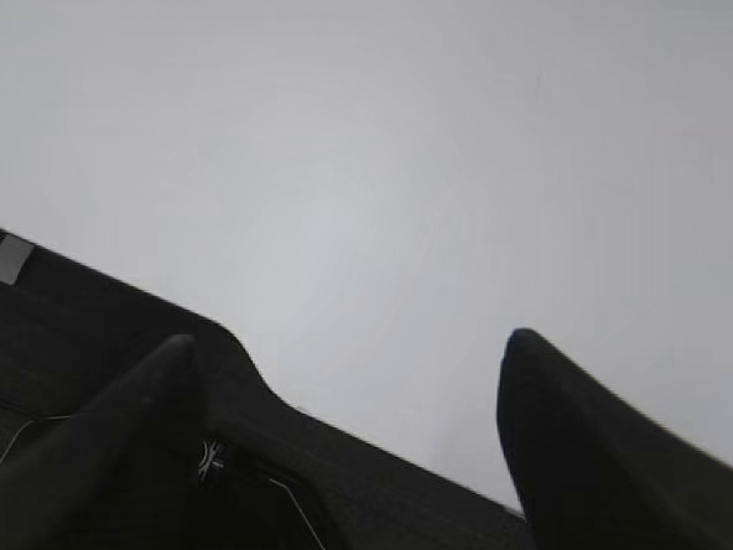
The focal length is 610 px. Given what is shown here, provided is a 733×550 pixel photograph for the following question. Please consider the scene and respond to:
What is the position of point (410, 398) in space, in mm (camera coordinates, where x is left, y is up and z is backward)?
(-22, -63, -315)

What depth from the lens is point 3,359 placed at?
101.0 centimetres

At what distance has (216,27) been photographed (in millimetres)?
388

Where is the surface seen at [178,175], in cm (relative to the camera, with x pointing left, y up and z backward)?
(11.1, 5.9, -35.8)

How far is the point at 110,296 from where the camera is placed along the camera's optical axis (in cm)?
103.3

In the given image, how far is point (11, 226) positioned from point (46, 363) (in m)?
0.745

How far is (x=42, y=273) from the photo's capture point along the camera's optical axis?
1051 millimetres

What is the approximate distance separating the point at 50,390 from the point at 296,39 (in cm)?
83.8

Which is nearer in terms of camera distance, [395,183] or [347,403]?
[347,403]

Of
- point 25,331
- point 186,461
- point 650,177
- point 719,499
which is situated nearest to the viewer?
point 719,499

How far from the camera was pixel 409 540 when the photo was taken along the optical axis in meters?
0.921

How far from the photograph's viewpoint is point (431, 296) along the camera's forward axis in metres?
0.329

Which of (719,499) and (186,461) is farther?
(186,461)

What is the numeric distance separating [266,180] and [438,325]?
0.131m

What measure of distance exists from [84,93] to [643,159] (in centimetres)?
33.9

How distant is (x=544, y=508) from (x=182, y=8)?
392mm

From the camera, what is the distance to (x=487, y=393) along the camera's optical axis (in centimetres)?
31.3

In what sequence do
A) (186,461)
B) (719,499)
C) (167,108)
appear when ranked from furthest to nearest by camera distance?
(167,108) > (186,461) > (719,499)

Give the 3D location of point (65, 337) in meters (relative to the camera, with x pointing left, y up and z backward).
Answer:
(0.501, -0.104, -1.016)

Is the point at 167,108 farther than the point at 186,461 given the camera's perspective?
Yes

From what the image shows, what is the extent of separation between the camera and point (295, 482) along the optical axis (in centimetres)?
92.5

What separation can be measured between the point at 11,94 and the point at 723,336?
17.16 inches

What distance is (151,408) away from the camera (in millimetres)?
94
